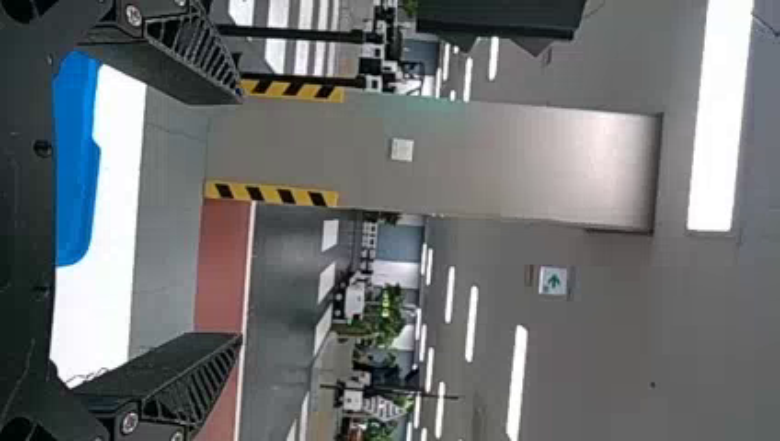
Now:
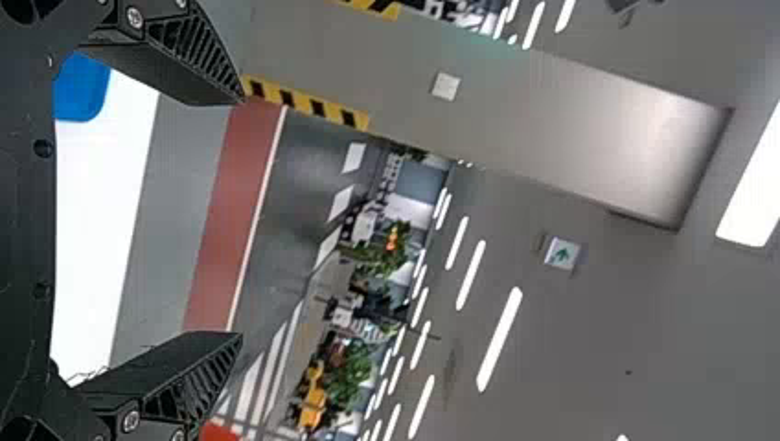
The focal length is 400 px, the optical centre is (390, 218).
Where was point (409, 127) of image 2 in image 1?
[377, 195]
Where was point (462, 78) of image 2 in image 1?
[414, 139]
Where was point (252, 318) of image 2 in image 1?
[260, 424]
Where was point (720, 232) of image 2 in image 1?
[690, 225]
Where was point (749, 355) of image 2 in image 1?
[757, 337]
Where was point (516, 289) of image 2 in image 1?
[519, 327]
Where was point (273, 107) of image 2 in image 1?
[242, 206]
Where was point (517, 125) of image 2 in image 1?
[477, 171]
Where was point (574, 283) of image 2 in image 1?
[573, 307]
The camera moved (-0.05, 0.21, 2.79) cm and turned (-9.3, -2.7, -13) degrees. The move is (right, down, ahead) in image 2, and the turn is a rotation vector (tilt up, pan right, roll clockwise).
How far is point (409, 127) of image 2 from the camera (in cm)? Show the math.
Same point in image 1: (377, 195)
Lens distortion: small
With the camera's turn undone = (377, 195) rotated by (9.3, 2.7, 13) degrees = (409, 129)
Parallax in y = 129 - 127 = 2 px, too small to triangulate
Estimated depth ≈ 225.5 cm
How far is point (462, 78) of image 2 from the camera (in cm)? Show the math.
Same point in image 1: (414, 139)
Lens distortion: small
With the camera's turn undone = (414, 139) rotated by (9.3, 2.7, 13) degrees = (460, 79)
Parallax in x = 460 - 462 = -2 px, too small to triangulate
Estimated depth ≈ 219.5 cm
